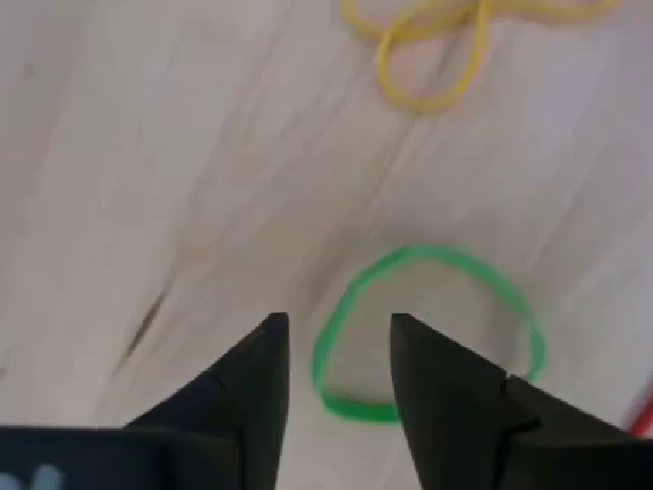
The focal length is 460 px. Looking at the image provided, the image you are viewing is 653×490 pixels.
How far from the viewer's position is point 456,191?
127 millimetres

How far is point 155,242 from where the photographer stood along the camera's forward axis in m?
0.130

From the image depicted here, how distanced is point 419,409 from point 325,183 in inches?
2.57

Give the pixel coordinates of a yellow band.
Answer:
(448, 36)

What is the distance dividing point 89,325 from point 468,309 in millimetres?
112

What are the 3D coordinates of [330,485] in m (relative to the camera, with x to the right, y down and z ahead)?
(0.001, 0.074, 0.140)

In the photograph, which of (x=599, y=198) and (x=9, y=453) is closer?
(x=9, y=453)

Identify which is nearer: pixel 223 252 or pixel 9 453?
pixel 9 453

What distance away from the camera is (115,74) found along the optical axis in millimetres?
124

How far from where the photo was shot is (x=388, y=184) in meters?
0.127

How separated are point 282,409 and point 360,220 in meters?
0.059

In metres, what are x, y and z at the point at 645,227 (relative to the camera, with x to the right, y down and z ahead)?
(0.083, -0.005, 0.128)

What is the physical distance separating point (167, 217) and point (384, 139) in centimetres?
6.5

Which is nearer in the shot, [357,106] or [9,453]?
[9,453]

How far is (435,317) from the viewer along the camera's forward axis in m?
0.132

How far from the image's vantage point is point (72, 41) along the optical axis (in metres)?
0.123

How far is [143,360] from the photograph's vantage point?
0.135 meters

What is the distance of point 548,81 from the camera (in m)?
0.123

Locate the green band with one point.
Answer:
[359,409]
